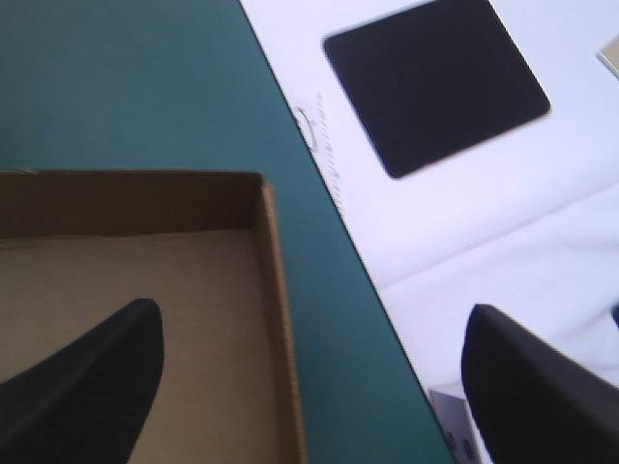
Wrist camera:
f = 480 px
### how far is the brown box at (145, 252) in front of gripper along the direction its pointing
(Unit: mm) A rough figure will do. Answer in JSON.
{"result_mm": 205}

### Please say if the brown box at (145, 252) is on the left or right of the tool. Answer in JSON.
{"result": "left"}

